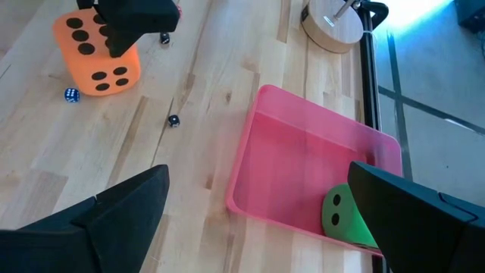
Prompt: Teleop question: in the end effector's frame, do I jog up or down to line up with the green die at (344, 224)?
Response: Down

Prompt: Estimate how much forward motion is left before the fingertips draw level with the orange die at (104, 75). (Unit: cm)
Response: Around 22.6 cm

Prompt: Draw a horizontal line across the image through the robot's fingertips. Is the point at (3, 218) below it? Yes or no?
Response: Yes

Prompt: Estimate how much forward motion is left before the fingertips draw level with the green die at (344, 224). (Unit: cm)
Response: Around 17.2 cm

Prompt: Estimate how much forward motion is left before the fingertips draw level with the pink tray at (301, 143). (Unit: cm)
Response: Around 29.7 cm

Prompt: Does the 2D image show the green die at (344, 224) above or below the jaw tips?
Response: Below

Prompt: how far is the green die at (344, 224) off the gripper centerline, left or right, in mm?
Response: Right by 126 mm

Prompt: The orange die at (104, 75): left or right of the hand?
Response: Left

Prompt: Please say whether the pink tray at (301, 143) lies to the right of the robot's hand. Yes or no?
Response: Yes

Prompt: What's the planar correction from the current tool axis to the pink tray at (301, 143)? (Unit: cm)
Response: Right by 9.1 cm, then down by 10.7 cm

